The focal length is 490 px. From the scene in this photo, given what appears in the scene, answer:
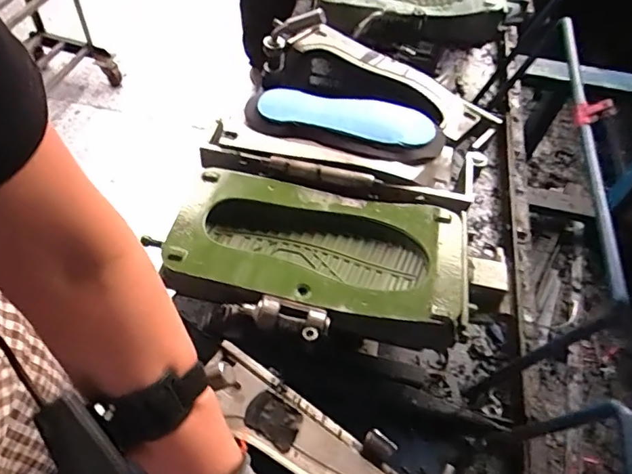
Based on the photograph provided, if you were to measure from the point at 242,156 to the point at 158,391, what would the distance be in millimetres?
413

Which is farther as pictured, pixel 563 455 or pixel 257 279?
pixel 563 455

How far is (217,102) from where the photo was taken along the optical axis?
1957 millimetres

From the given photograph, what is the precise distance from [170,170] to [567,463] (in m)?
1.53

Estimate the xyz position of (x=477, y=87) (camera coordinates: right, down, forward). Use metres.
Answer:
(0.343, -0.318, 1.075)

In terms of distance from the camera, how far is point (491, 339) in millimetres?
719

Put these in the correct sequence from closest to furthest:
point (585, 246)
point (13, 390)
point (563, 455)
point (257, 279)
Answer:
1. point (13, 390)
2. point (257, 279)
3. point (563, 455)
4. point (585, 246)

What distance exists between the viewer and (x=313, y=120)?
2.273 feet

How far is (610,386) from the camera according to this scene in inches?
54.91

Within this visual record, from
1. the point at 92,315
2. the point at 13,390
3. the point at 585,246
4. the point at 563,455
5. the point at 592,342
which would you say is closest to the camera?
the point at 92,315

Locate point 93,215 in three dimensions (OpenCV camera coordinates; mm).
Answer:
(-135, -13, 289)

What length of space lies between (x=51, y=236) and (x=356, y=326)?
1.167 feet

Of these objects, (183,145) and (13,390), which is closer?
(13,390)

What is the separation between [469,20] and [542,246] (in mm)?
919

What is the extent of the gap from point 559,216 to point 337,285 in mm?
1311

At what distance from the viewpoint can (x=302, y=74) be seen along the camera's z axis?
1.08 metres

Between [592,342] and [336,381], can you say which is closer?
[336,381]

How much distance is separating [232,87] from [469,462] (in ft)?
5.68

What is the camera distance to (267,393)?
481 millimetres

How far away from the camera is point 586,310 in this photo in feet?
5.08

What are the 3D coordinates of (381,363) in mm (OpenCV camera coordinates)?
(88, 170, 671)

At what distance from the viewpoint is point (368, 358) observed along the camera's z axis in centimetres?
67.2

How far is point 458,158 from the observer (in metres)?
0.92
